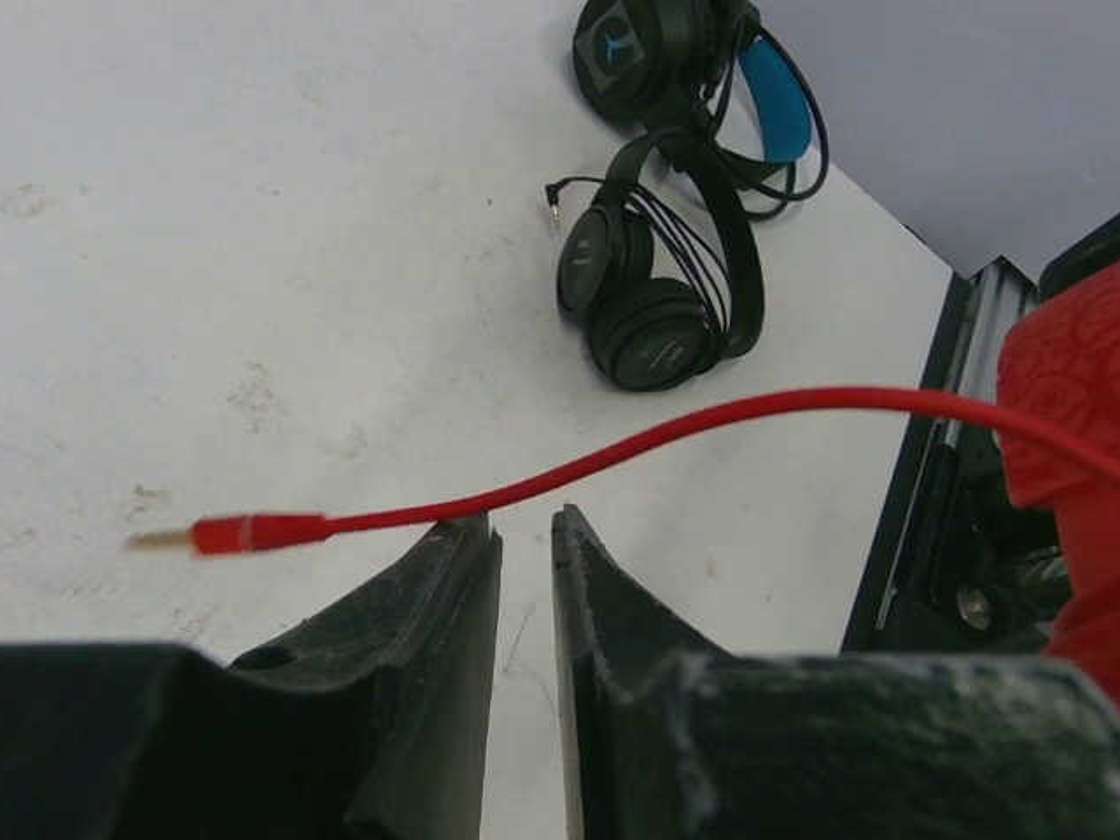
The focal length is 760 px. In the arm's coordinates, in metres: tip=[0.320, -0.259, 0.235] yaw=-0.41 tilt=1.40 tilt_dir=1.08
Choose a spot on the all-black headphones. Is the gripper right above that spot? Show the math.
All-black headphones: pixel (660, 324)
Spot straight below the gripper: (320, 689)
Error right in the image ~ 0.144 m
Error up in the image ~ 0.195 m
Image right, in the arm's axes = (cos(yaw), sin(yaw)) = (cos(-0.41), sin(-0.41)) = (0.917, -0.399)
Image up, in the arm's axes = (-sin(yaw), cos(yaw)) = (0.399, 0.917)
Move = error right * image right + error up * image up = 0.144 * (0.917, -0.399) + 0.195 * (0.399, 0.917) = (0.210, 0.121) m
Goal = tip + move = (0.320, -0.259) + (0.210, 0.121) = (0.530, -0.138) m
Distance to move = sqrt(0.210**2 + 0.121**2) = 0.242 m
Lined up (within 0.02 m)? 0.242 >= 0.02, so no
